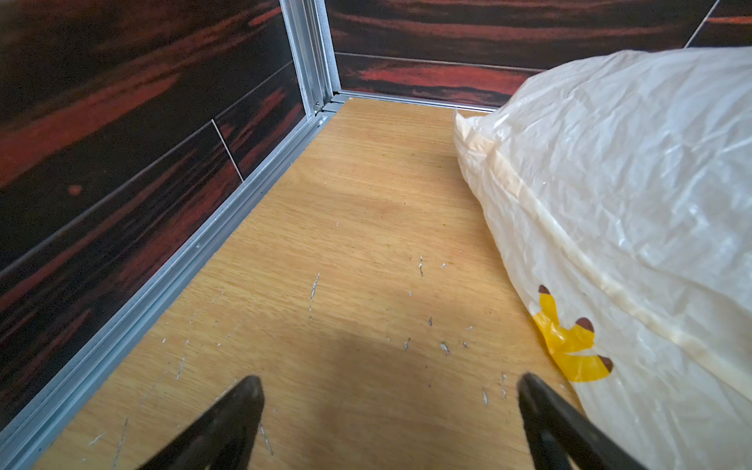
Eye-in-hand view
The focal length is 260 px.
**Question:** How much up-down offset separates the white plastic bag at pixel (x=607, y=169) from the TCP's approach line in the tool frame in cm? Roughly is fine. Use signs: + is down.
**Answer:** -6

**Question:** For the next grasp on the white plastic bag, shift left or shift right?
**Answer:** right

**Question:** What forward distance along the tool axis separates the fingertips from the white plastic bag in cm? Roughly is fine.
**Answer:** 6

